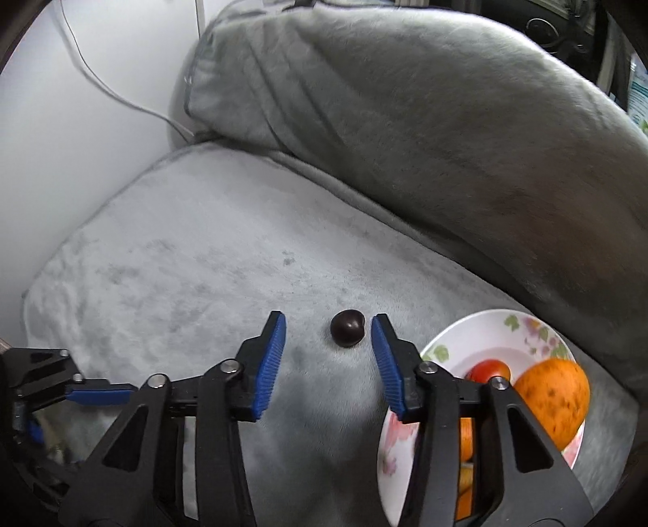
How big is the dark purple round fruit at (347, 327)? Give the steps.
Actual size ≈ 2.6 cm
Endpoints: (347, 309), (347, 347)
Size in pixels = 347 − 309 = 38 px
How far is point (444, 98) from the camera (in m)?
0.12
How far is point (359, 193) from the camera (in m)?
0.25
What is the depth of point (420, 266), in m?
0.20
